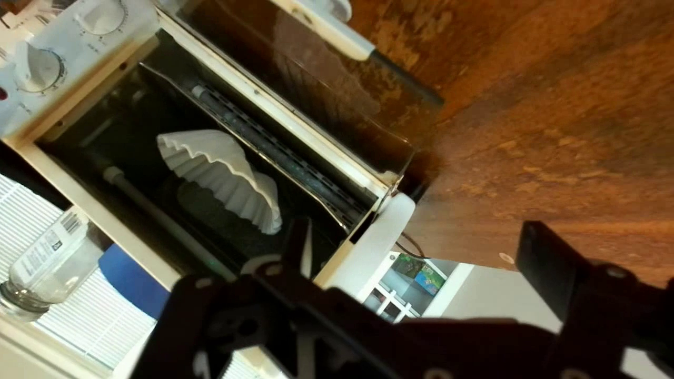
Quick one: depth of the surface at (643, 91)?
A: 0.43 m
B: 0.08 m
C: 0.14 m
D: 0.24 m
C
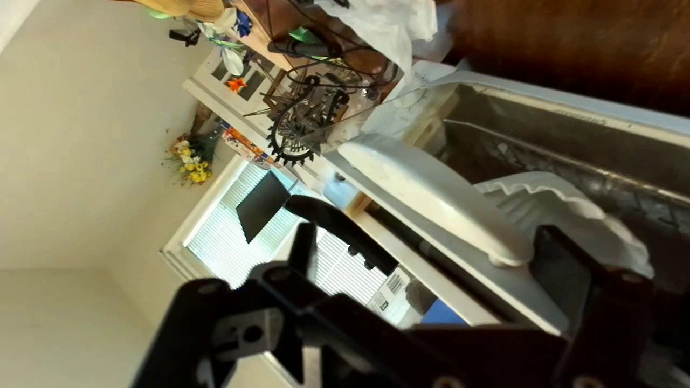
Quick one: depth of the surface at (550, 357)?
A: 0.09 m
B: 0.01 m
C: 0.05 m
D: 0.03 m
A
